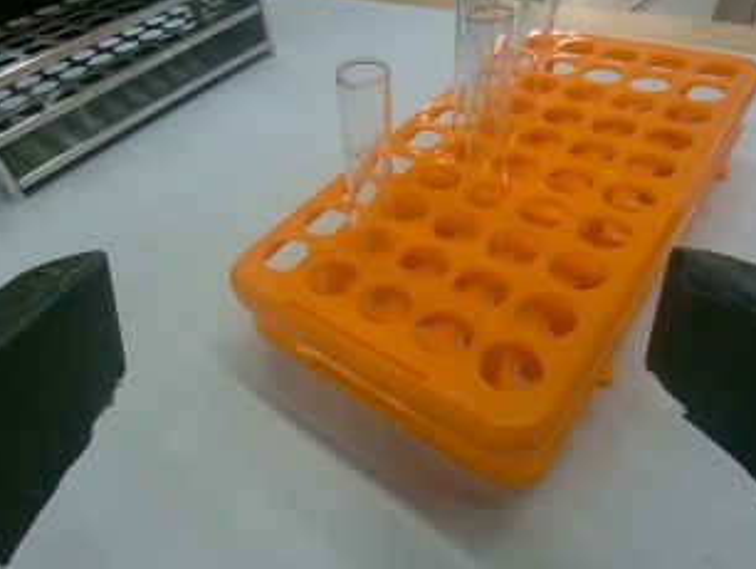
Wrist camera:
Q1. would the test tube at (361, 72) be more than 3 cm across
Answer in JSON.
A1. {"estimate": false}

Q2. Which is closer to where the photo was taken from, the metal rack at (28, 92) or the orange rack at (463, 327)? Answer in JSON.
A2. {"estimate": "orange rack"}

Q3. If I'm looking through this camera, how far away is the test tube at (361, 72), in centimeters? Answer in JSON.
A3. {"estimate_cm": 15.1}

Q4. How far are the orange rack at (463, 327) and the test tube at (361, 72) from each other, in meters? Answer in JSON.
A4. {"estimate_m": 0.082}

